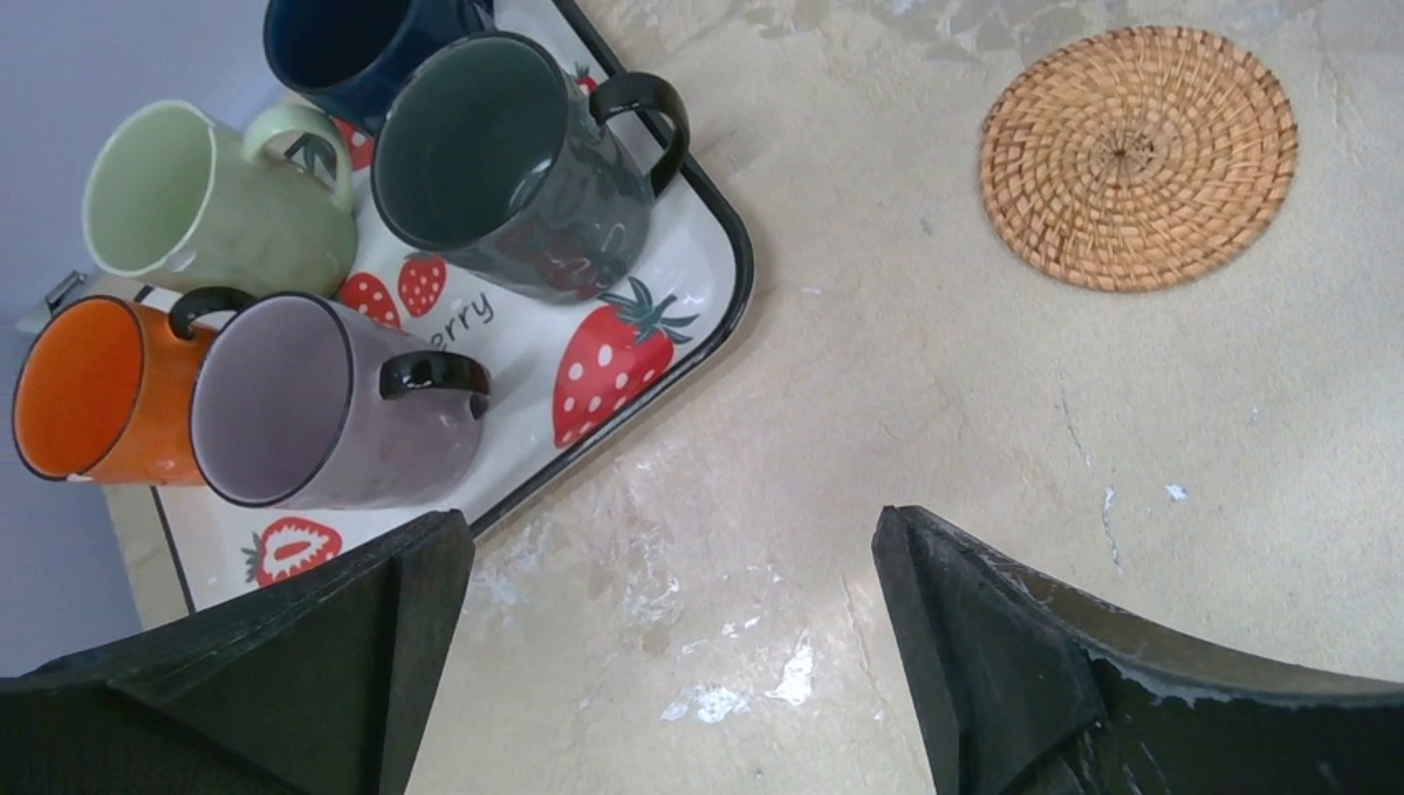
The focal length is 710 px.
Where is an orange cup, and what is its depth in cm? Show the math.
Location: (100, 418)
Endpoints: (105, 483), (117, 299)
Size in the image = sqrt((117 - 105)**2 + (483 - 299)**2) = 184 px
Physical size ~ 8.5 cm
Depth = focal length * physical size / size in the image = 710 * 8.5 / 184 = 32.8 cm
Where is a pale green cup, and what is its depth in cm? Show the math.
Location: (207, 216)
Endpoints: (218, 284), (223, 123)
Size in the image = sqrt((223 - 218)**2 + (284 - 123)**2) = 161 px
Physical size ~ 7.4 cm
Depth = focal length * physical size / size in the image = 710 * 7.4 / 161 = 32.6 cm
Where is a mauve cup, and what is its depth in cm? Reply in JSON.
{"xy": [328, 459], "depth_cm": 26.5}
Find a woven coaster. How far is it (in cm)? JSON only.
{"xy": [1138, 148], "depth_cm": 26.9}
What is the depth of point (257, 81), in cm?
46.7
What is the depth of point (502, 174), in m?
0.337
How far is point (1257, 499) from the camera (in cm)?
24.2
